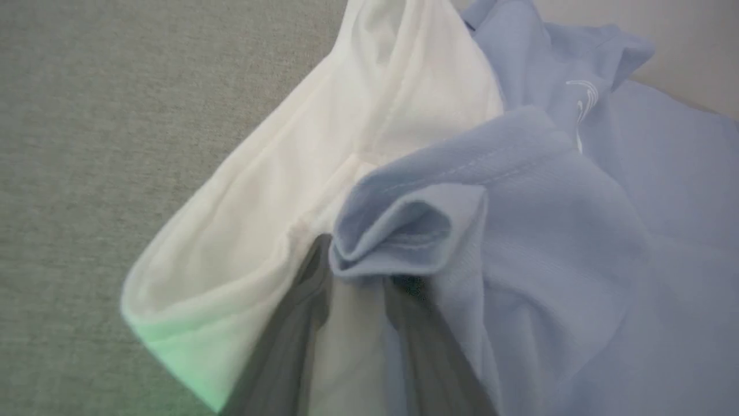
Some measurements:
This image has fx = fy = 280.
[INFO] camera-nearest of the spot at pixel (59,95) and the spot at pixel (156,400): the spot at pixel (156,400)
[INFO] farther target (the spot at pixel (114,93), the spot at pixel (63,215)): the spot at pixel (114,93)
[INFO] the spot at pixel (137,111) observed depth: 0.113 meters
